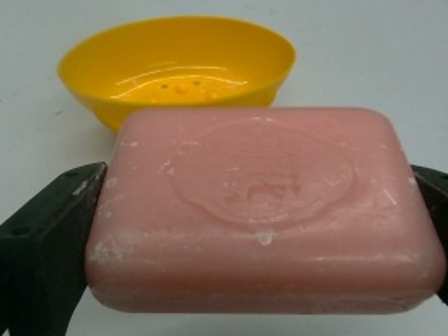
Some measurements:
With the gripper opened to 0.1 m, will the pink soap bar fit between the fingers?
A. No B. Yes

B

